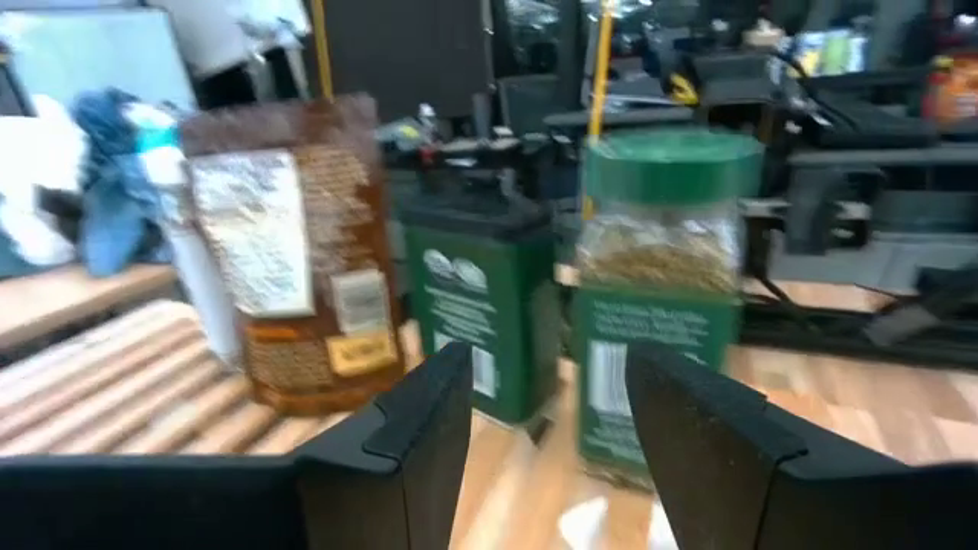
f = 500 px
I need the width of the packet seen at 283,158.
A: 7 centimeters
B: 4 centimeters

A

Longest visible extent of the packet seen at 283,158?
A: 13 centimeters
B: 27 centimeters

A

